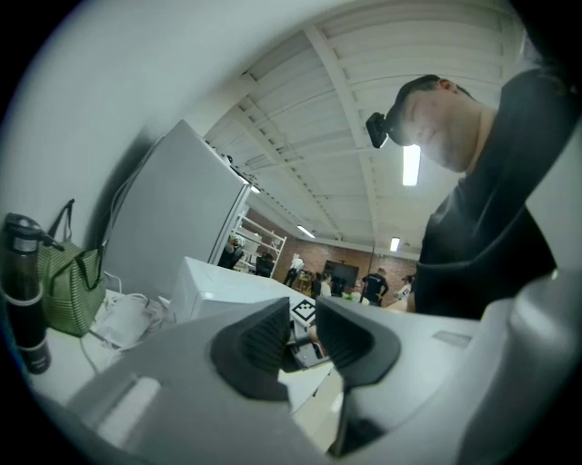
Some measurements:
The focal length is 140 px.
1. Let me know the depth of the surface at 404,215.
roughly 272 centimeters
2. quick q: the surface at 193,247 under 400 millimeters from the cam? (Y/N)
N
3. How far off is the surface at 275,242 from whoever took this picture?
roughly 442 centimeters
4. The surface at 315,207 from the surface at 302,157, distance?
roughly 153 centimeters
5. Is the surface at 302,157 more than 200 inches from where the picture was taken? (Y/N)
N
